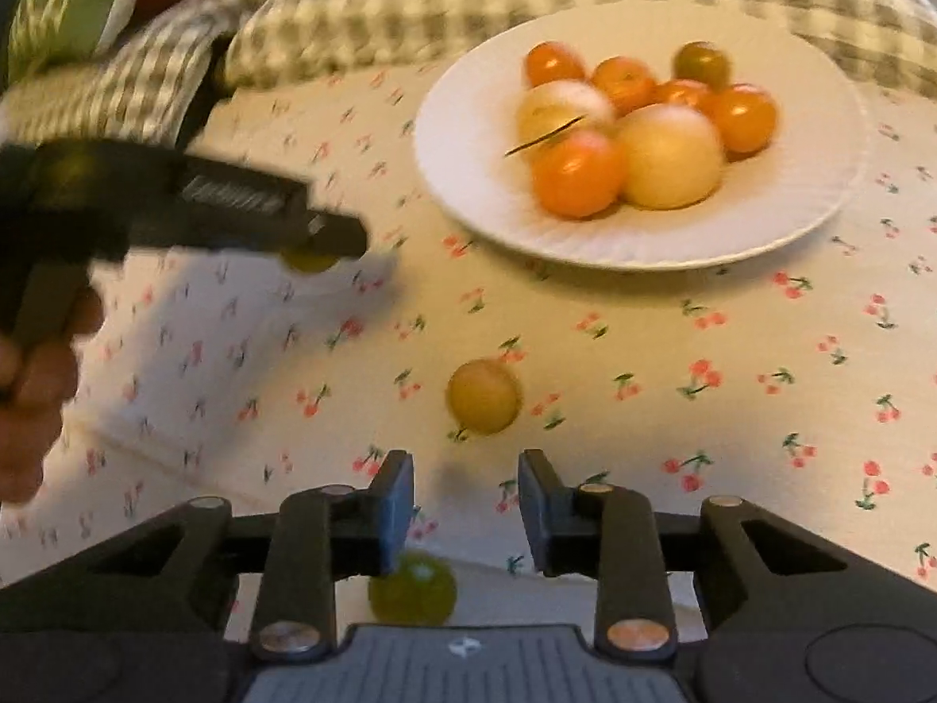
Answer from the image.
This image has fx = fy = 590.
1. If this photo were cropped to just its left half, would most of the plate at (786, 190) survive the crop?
no
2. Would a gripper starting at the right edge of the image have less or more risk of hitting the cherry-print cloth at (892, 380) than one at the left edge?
more
